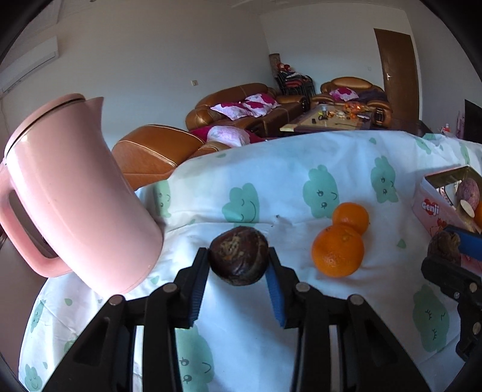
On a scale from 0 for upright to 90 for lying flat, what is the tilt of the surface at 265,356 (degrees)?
90 deg
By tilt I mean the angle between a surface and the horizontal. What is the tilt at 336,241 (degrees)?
9 deg
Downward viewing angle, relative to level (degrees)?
38 deg
